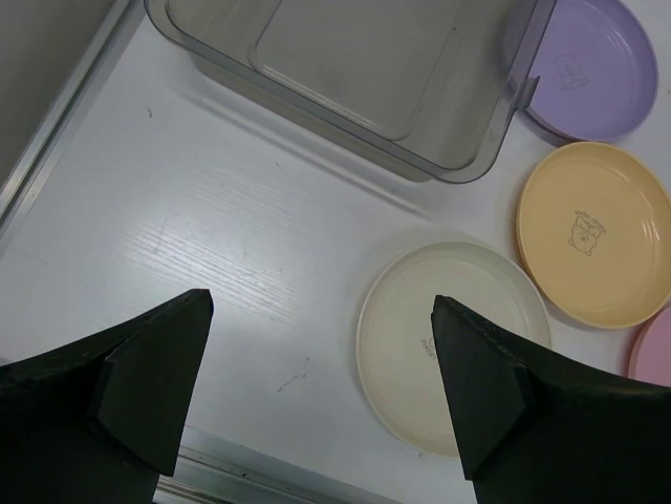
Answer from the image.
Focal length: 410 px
[request] Tell me the depth offset from the spot at (362, 132) to the spot at (311, 143).
[reply] 0.076 metres
[request] For this image, determine the depth of the spot at (13, 137).
[reply] 0.354 metres
[request] At what distance from the camera does the spot at (104, 267) appear?
[reply] 0.348 metres
[request] depth of the spot at (219, 218)
[reply] 0.373 metres
[request] What's the spatial distance between the spot at (362, 132) and the spot at (433, 487)?
[reply] 0.322 metres
[request] How far away from the viewer does the spot at (502, 97) sit?
[reply] 0.353 metres
[request] How far is the spot at (433, 487) from where the picture was taken?
[reply] 0.376 metres
